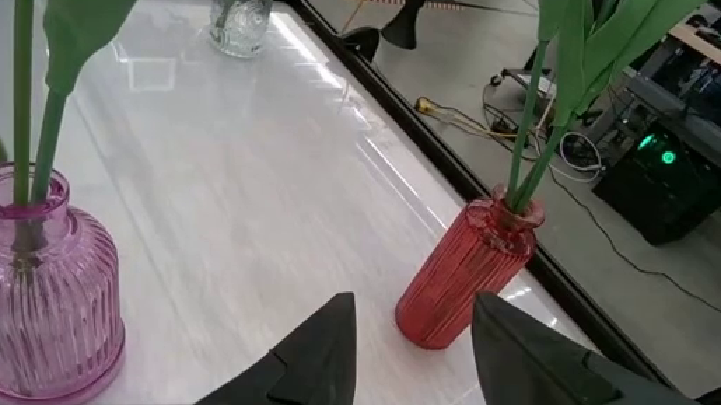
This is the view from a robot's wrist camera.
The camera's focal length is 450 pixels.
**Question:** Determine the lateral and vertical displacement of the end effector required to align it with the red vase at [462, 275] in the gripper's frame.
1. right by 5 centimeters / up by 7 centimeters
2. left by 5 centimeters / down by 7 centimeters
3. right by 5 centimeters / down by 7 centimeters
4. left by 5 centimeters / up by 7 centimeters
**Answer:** 3. right by 5 centimeters / down by 7 centimeters

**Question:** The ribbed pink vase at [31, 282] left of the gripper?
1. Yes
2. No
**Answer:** 1. Yes

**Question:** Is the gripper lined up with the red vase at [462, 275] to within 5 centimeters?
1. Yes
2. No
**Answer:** 2. No

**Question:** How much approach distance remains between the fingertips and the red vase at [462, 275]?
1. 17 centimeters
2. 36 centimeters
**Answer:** 1. 17 centimeters

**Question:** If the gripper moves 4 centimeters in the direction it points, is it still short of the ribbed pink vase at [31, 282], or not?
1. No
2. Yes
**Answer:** 2. Yes

